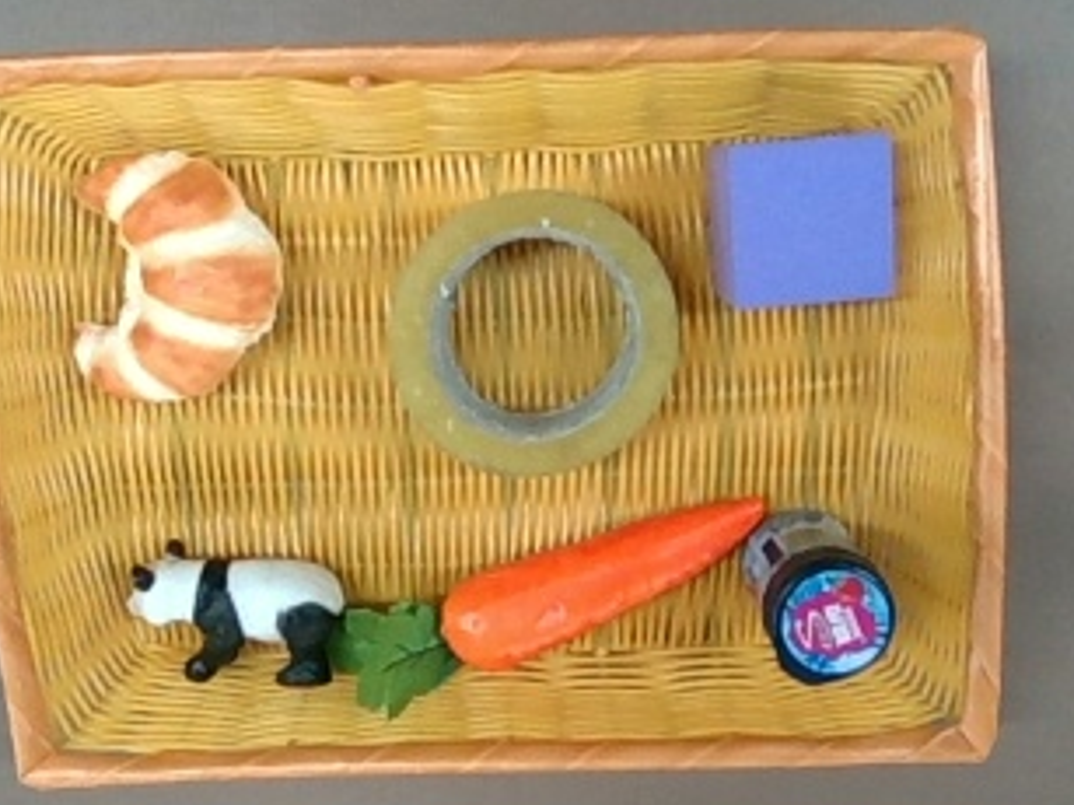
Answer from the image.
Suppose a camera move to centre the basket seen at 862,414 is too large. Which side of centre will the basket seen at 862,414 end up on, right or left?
left
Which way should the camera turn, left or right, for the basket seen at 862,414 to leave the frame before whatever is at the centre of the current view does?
left
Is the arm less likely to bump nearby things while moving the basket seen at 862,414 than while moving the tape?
no
